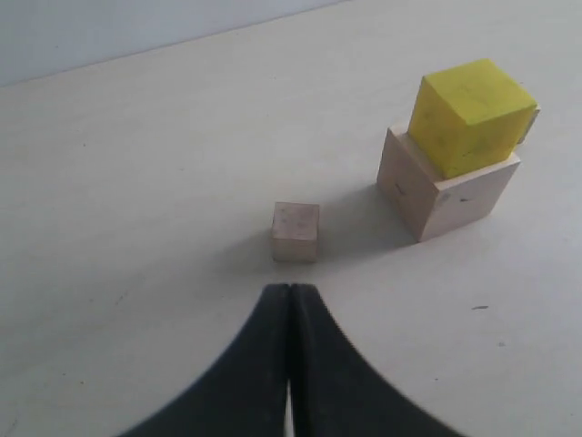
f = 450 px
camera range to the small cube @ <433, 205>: 37 cm
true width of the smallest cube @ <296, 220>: 4 cm
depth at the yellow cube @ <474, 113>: 32 cm
